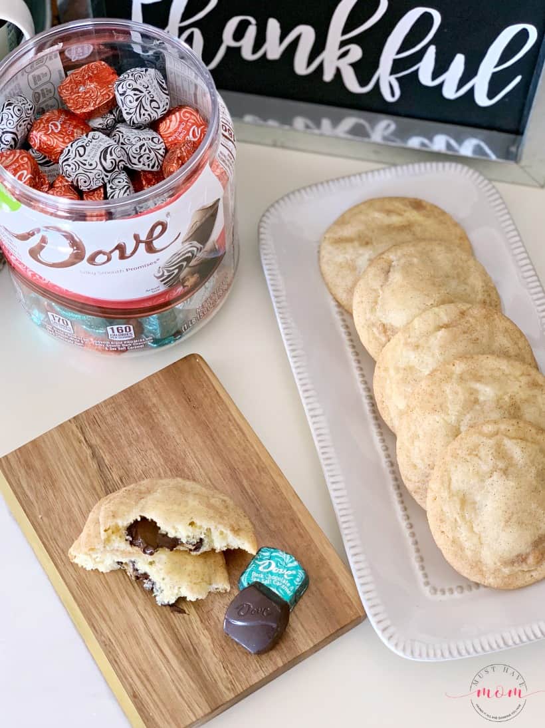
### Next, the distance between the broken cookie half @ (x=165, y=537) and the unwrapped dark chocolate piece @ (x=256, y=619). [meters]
Close to 0.056m.

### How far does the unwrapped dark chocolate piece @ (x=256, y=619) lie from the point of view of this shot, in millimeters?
Close to 617mm.

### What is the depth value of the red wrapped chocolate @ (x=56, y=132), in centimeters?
Looks like 65.4cm.

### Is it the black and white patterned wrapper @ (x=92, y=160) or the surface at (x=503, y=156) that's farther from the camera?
The surface at (x=503, y=156) is the farther one.

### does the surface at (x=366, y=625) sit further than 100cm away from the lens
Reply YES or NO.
NO

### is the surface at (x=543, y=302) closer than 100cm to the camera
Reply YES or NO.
YES

